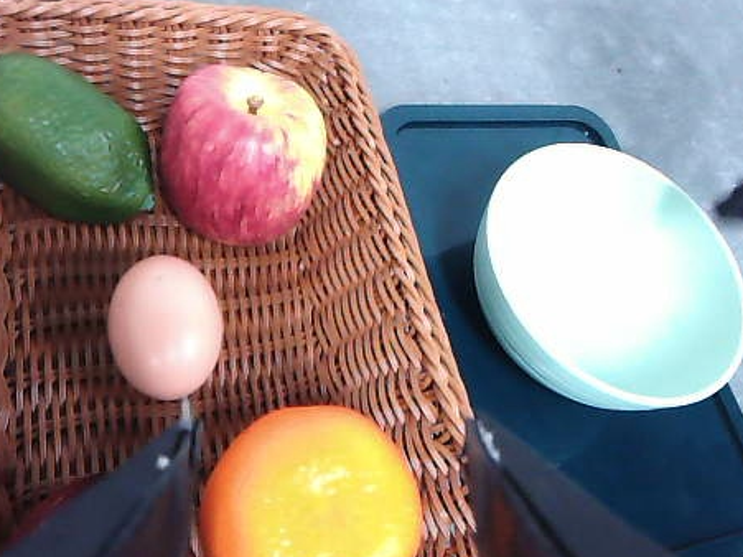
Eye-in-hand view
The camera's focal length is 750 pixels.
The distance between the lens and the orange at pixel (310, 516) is 0.25m.
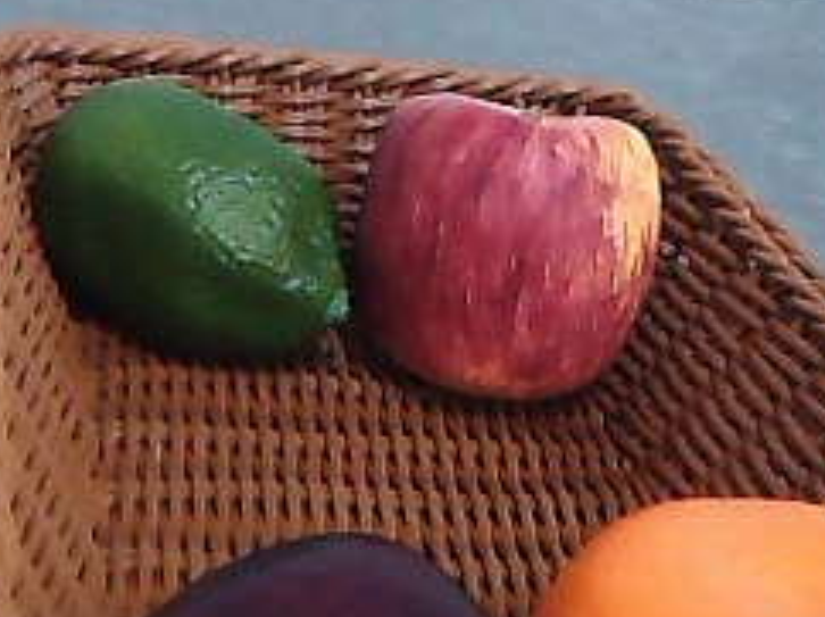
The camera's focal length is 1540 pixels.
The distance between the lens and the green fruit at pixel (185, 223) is 0.35m.
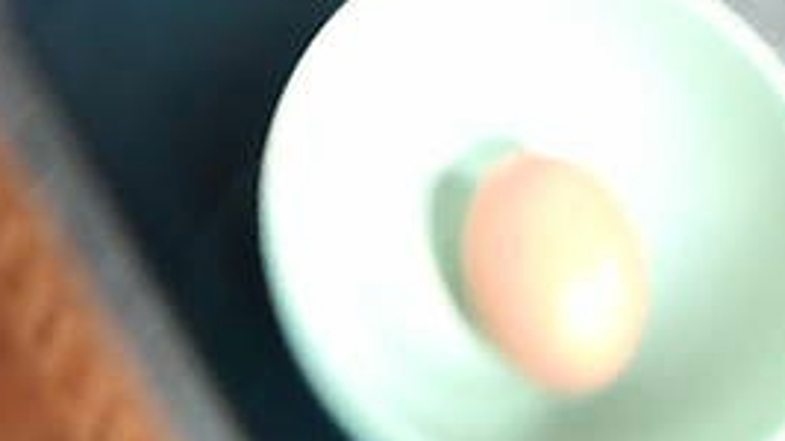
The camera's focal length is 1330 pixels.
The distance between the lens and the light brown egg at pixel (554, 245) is 0.35m.
